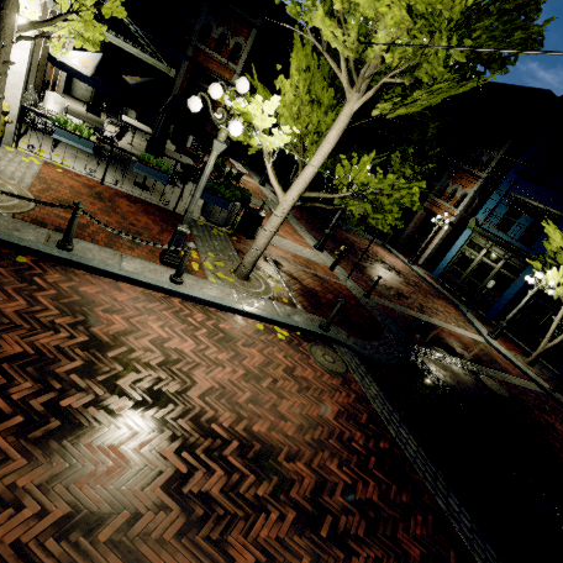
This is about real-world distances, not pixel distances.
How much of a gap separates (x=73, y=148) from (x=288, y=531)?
11920 mm

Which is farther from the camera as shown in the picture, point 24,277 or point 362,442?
point 362,442

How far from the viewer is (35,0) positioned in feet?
27.9

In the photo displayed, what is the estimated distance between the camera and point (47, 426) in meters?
3.77

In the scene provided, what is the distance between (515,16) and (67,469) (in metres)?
9.56

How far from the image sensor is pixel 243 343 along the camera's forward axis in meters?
7.22

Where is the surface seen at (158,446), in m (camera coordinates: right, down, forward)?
(-1.40, 1.89, 4.25)

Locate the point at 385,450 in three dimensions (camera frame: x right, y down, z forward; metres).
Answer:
(1.76, 2.87, 6.52)

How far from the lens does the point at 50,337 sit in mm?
4880

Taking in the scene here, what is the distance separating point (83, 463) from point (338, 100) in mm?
22528

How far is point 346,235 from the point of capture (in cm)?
2462

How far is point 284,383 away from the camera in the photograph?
6.74m

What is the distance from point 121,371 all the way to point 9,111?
747 cm

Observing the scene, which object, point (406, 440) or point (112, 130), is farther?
point (112, 130)

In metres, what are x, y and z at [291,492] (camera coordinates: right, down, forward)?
(0.13, 2.62, 4.65)

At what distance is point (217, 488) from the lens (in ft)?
13.6

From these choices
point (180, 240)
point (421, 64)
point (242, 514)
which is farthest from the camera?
point (180, 240)

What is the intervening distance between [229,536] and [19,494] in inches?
78.2

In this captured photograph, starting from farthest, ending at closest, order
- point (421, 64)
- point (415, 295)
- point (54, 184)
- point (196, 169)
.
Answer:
point (415, 295) → point (196, 169) → point (54, 184) → point (421, 64)

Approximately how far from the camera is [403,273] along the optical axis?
75.3 ft

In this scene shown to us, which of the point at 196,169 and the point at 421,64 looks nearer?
the point at 421,64

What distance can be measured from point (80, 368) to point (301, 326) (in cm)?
510

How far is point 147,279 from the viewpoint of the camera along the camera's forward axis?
23.5ft
